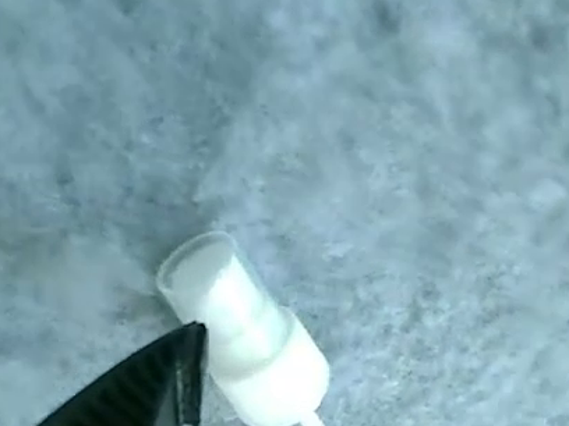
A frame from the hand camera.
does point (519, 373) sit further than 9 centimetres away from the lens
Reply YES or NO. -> YES
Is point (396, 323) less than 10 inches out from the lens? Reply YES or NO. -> YES
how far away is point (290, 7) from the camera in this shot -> Roughly 11.2 centimetres
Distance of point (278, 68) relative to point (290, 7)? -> Roughly 1.1 centimetres
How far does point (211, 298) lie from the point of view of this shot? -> Roughly 12.5 centimetres
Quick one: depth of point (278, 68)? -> Roughly 11.7 centimetres
